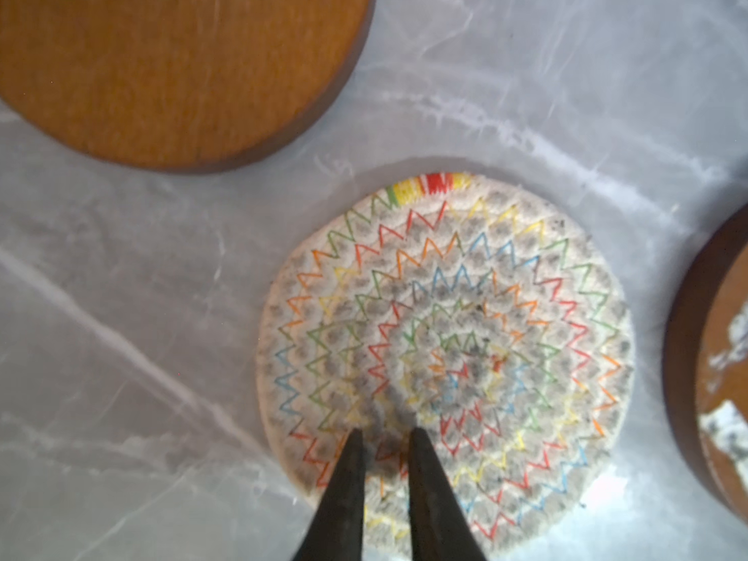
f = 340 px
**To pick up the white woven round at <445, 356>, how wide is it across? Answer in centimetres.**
10.5 cm

